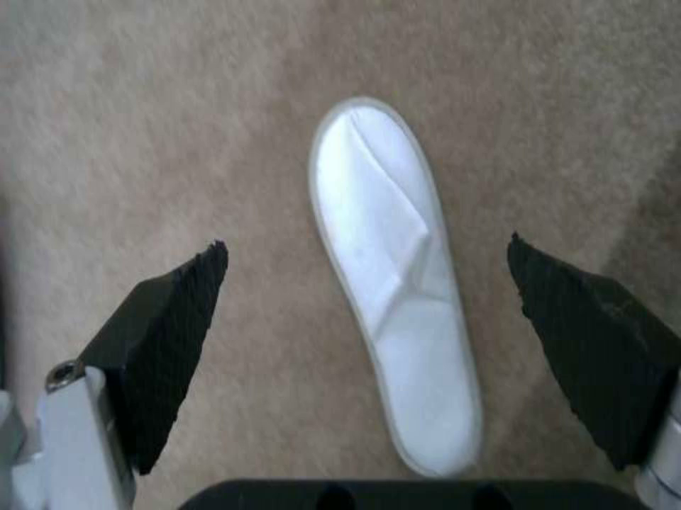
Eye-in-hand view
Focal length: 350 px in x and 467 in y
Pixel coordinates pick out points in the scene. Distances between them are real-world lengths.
- the spot at pixel [635, 234] to the spot at pixel [205, 401] dist: 0.43 metres
- spatial distance the spot at pixel [271, 449] to the spot at pixel [372, 418]: 0.11 metres
- est. distance the spot at pixel [463, 251] to the spot at pixel [491, 40]: 0.16 metres
- depth at the spot at pixel [491, 40]: 0.34 metres
- camera range to the spot at pixel [271, 449]: 0.35 metres
- the spot at pixel [443, 428] z distance from camera: 0.31 metres
- the spot at pixel [372, 418] distance from viewpoint: 0.34 metres
- the spot at pixel [635, 234] distance from lens: 0.32 metres
